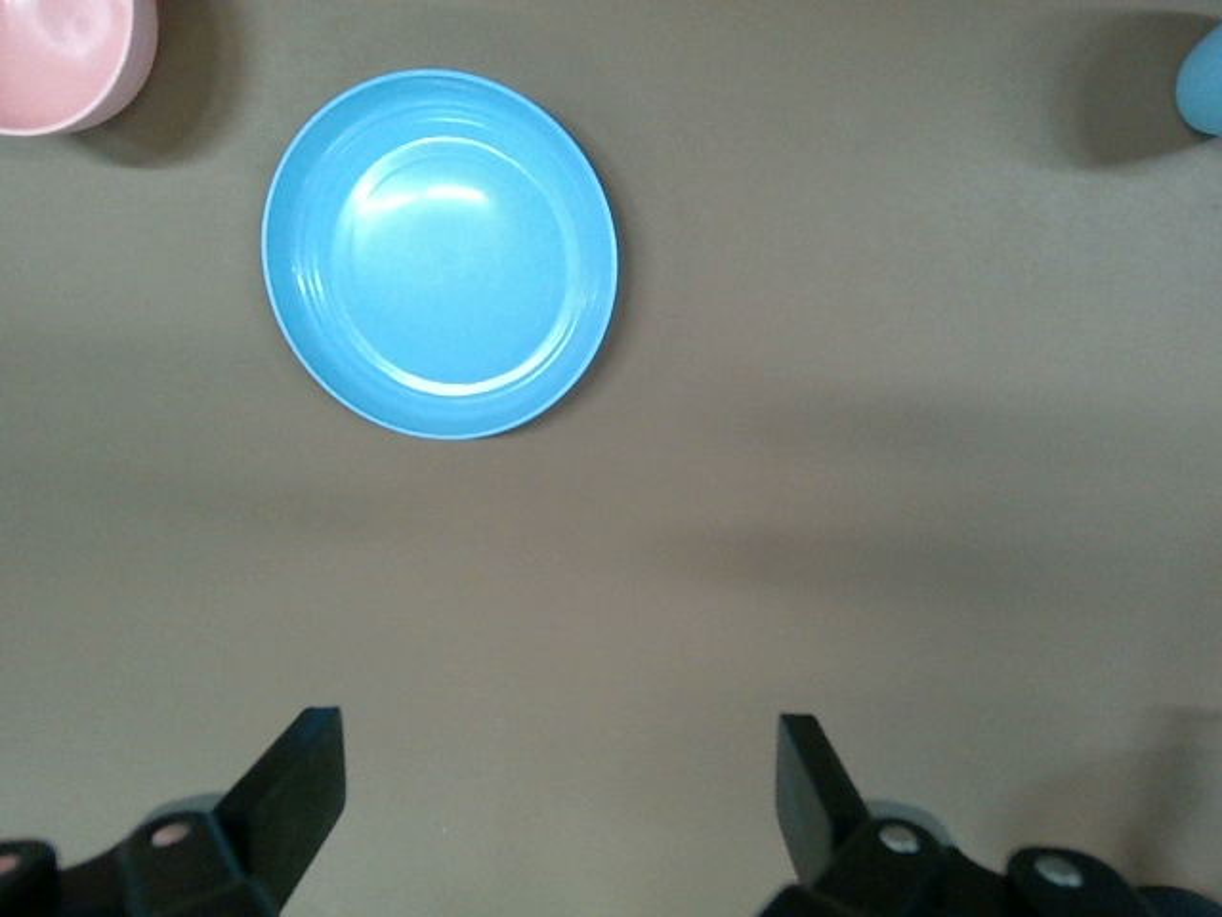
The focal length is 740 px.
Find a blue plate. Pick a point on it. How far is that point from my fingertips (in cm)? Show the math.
Where the fingertips would meet: at (567, 730), depth ~ 16.4 cm
Blue plate: at (440, 253), depth ~ 42.7 cm
Forward = object depth - fingertip depth = 42.7 - 16.4 = 26.3 cm
Right of the fingertips ~ -9.1 cm
Down from the fingertips ~ -18.0 cm
Total distance = sqrt(forward**2 + right**2 + down**2) = sqrt(26.3**2 + (-9.1)**2 + (-18.0)**2) = 33.1 cm
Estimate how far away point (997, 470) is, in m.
0.457
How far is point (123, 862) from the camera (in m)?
0.100
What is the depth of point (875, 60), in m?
0.398
